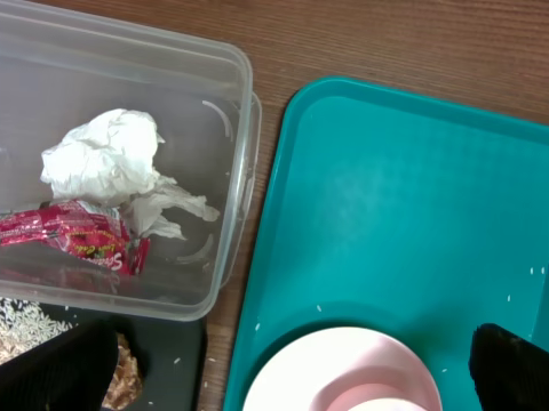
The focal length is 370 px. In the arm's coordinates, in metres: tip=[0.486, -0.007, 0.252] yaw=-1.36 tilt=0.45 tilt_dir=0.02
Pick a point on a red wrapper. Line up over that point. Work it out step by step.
Red wrapper: at (81, 228)
Where the gripper would land: (268, 239)
Gap right in the picture ≈ -0.146 m
Gap up in the picture ≈ 0.013 m
Picture right, in the arm's axes = (cos(yaw), sin(yaw)) = (cos(-1.36), sin(-1.36)) = (0.209, -0.978)
Picture up, in the arm's axes = (-sin(yaw), cos(yaw)) = (0.978, 0.209)
Move = gap right * picture right + gap up * picture up = -0.146 * (0.209, -0.978) + 0.013 * (0.978, 0.209) = (-0.018, 0.146) m
Target = tip + move = (0.486, -0.007) + (-0.018, 0.146) = (0.468, 0.139) m
Distance to move = sqrt((-0.018)^2 + 0.146^2) = 0.147 m
Lined up before moving (within 0.02 m)? 0.147 >= 0.02, so no
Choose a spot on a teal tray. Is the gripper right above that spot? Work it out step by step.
Teal tray: at (429, 194)
Where the gripper would land: (268, 239)
Gap right in the picture ≈ 0.154 m
Gap up in the picture ≈ 0.043 m
Picture right, in the arm's axes = (cos(yaw), sin(yaw)) = (cos(-1.36), sin(-1.36)) = (0.209, -0.978)
Picture up, in the arm's axes = (-sin(yaw), cos(yaw)) = (0.978, 0.209)
Move = gap right * picture right + gap up * picture up = 0.154 * (0.209, -0.978) + 0.043 * (0.978, 0.209) = (0.074, -0.142) m
Target = tip + move = (0.486, -0.007) + (0.074, -0.142) = (0.560, -0.149) m
Distance to move = sqrt(0.074^2 + (-0.142)^2) = 0.160 m
Lined up (within 0.02 m)? 0.160 >= 0.02, so no
